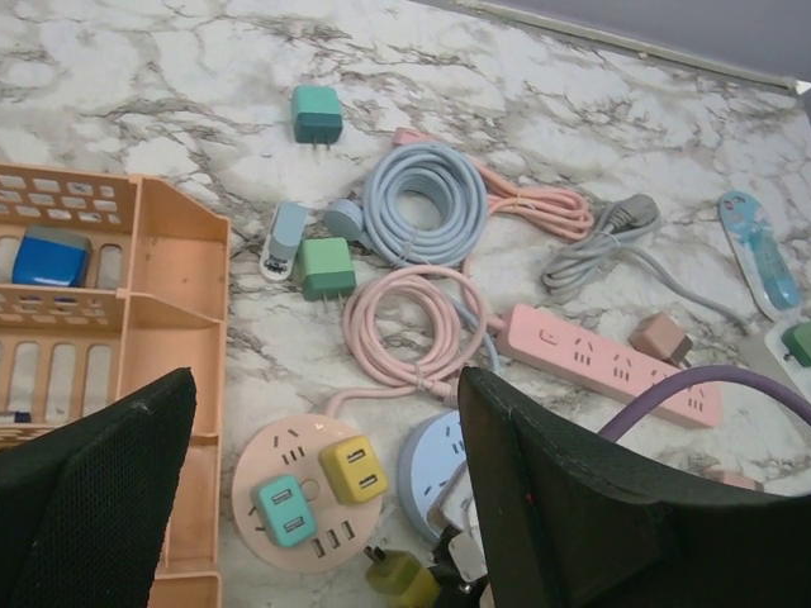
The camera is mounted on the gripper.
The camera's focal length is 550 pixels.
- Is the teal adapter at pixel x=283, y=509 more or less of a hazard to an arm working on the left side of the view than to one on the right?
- more
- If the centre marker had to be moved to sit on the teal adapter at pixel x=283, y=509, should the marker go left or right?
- left
